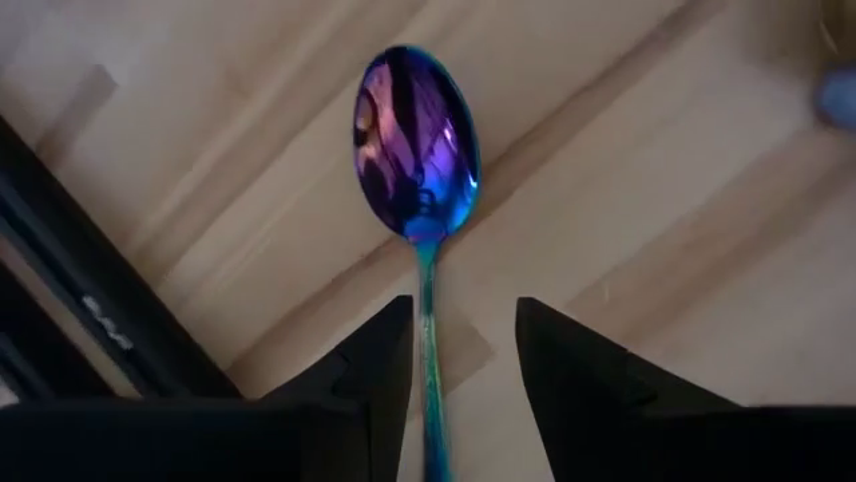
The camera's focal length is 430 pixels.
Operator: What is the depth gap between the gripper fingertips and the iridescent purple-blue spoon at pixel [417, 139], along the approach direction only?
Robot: ~4.4 cm
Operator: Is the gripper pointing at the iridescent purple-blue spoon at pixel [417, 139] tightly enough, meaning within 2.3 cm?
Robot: no
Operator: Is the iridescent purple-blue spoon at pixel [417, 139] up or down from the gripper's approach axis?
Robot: up
